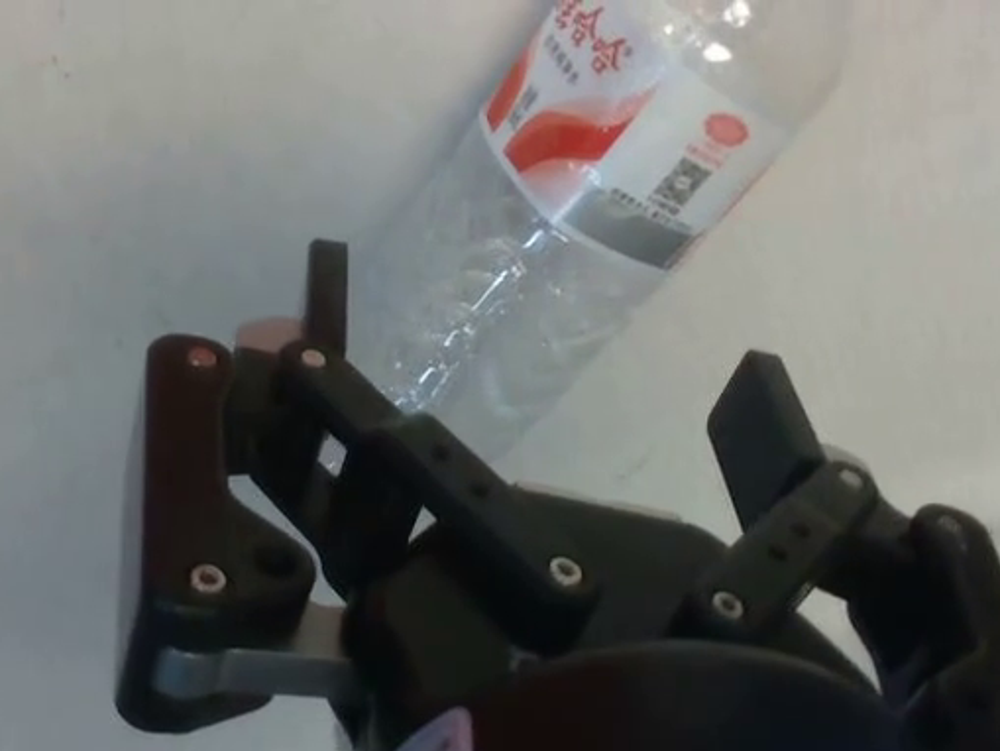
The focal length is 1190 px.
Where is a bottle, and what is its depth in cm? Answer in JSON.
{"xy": [639, 116], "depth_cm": 28.8}
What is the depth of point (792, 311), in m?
0.415
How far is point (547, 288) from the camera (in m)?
0.318
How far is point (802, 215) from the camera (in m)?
0.389
